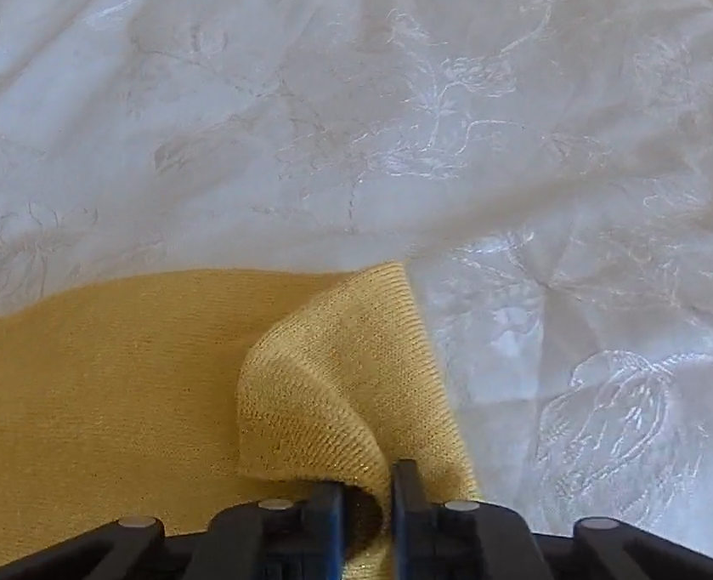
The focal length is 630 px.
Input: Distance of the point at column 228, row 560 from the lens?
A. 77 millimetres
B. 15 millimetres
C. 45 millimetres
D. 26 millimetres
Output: A
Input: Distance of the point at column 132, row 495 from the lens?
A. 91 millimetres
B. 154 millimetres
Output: B
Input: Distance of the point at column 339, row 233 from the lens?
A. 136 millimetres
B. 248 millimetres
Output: B
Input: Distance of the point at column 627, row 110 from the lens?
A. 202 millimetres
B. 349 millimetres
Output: B
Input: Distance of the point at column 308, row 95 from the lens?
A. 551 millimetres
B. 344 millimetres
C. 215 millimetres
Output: B
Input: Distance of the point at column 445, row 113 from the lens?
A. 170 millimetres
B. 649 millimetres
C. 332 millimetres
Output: C
